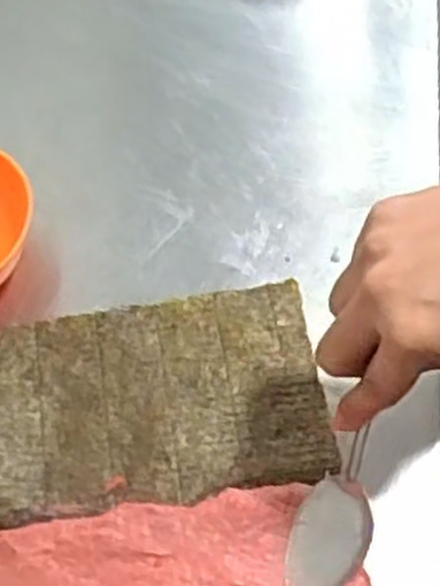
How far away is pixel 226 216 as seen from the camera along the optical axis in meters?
0.509

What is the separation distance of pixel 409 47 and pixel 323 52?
0.196 ft

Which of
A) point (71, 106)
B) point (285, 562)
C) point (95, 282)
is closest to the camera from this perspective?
point (285, 562)

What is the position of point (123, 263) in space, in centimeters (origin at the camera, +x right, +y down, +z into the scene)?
(-5.6, -1.7, 48.9)

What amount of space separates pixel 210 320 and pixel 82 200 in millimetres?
114

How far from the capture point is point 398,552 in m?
0.418

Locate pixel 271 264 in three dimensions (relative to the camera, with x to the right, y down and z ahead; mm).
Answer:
(30, -17, 493)

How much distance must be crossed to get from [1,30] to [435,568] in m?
0.437

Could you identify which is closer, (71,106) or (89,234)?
(89,234)

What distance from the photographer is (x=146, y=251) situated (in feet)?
1.618

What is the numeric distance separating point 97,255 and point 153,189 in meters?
0.058

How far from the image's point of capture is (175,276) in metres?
0.485

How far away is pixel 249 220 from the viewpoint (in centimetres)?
50.8

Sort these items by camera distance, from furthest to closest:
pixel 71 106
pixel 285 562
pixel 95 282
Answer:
pixel 71 106
pixel 95 282
pixel 285 562

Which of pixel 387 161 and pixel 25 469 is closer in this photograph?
pixel 25 469

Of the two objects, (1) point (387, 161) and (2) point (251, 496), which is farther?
(1) point (387, 161)

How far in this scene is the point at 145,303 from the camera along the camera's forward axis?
1.568 ft

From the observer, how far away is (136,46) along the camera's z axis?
577 millimetres

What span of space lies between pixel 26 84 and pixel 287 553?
343 millimetres

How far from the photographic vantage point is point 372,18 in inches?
23.17

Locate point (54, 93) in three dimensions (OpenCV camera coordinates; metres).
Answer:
(-0.110, -0.132, 0.554)

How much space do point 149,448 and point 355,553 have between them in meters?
0.113

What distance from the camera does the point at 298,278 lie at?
488mm
